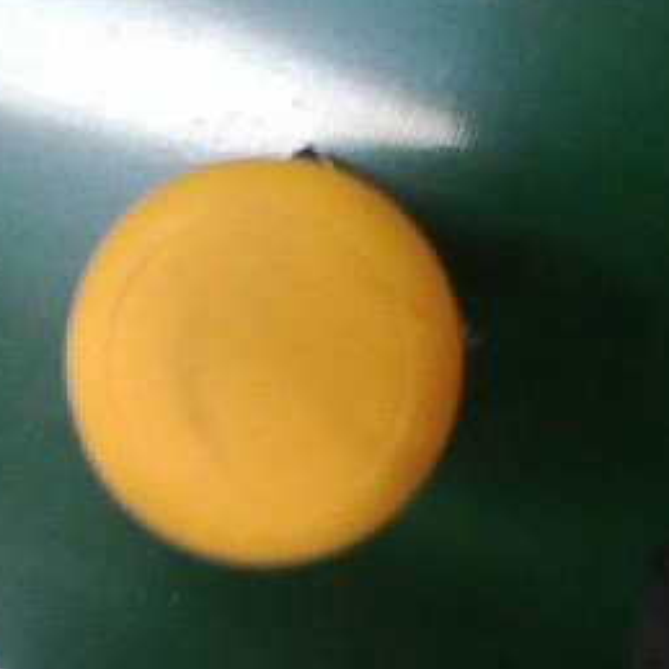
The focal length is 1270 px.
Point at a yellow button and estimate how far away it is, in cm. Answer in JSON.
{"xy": [267, 331], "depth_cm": 13.8}
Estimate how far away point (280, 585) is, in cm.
19.8
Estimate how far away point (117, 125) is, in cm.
19.5
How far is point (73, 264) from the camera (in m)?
0.197
